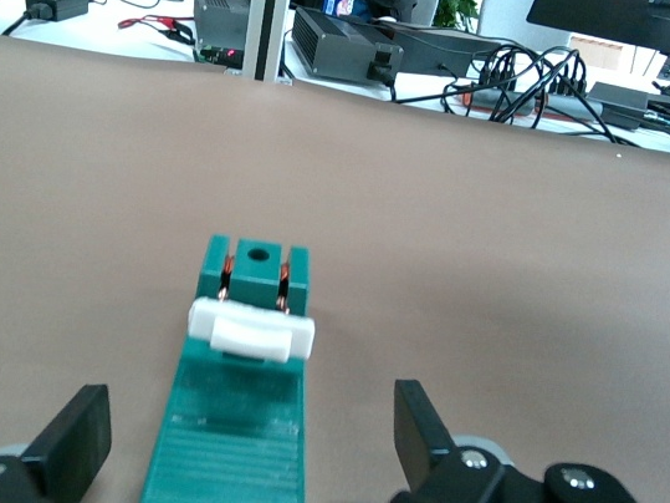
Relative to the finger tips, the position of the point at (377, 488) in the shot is lower.
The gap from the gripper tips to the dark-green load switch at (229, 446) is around 3.1cm.
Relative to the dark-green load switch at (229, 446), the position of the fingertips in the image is higher.
